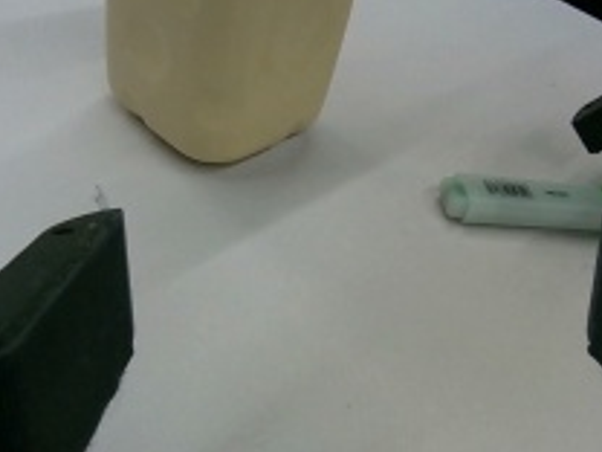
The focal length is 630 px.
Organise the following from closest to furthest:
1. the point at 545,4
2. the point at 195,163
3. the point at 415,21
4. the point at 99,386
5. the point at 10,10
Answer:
the point at 99,386 < the point at 195,163 < the point at 10,10 < the point at 415,21 < the point at 545,4

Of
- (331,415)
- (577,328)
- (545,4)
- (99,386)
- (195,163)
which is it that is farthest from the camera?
(545,4)

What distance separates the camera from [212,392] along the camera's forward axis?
201mm

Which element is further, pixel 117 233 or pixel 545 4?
pixel 545 4

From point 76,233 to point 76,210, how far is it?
16.3 cm

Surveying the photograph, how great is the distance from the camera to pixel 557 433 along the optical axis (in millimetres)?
216

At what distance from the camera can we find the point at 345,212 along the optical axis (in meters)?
0.277

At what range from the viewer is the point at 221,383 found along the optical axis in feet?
0.668

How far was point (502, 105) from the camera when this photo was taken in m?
0.380

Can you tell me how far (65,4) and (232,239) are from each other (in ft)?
0.659

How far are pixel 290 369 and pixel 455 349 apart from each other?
64 millimetres

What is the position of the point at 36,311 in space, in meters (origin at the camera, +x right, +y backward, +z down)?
(-0.030, -0.072, 0.010)

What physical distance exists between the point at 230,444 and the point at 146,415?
2.7cm

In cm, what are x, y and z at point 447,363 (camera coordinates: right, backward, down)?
(5.3, -22.8, 5.0)

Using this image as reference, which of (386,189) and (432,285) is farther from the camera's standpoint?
(386,189)

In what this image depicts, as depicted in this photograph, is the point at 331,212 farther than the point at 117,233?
Yes

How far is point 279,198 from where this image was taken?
27.4 centimetres

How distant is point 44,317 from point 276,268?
0.174m

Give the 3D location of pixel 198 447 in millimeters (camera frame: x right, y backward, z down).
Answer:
(-30, -187, 65)

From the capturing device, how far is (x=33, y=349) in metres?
0.070

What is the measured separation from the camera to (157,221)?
0.817 feet

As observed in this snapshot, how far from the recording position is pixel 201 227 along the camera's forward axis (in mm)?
252

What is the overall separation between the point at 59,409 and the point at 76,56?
0.281m
